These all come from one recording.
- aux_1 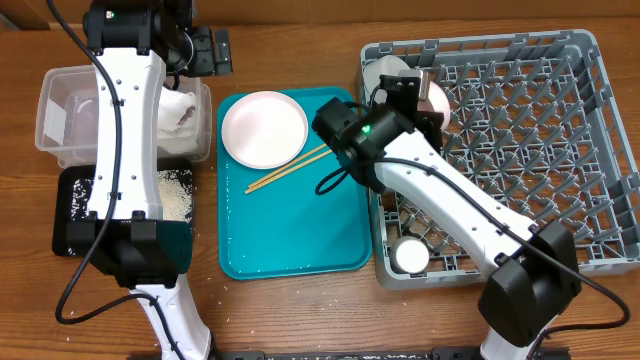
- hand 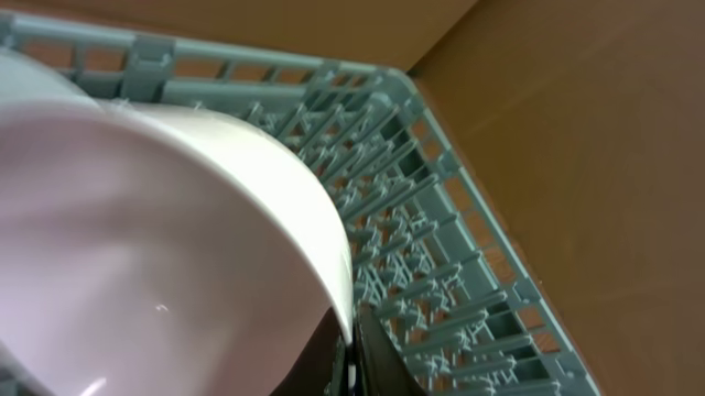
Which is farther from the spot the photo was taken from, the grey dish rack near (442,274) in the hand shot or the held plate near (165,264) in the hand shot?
The grey dish rack
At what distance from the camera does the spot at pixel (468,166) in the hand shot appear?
72.8 centimetres
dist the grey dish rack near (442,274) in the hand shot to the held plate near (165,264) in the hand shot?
38.4 centimetres
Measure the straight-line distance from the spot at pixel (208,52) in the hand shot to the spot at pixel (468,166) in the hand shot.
56.2 centimetres
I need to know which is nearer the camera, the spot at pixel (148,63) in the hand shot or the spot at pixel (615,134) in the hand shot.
The spot at pixel (148,63) in the hand shot
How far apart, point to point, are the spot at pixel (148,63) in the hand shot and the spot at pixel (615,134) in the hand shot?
64.4 centimetres
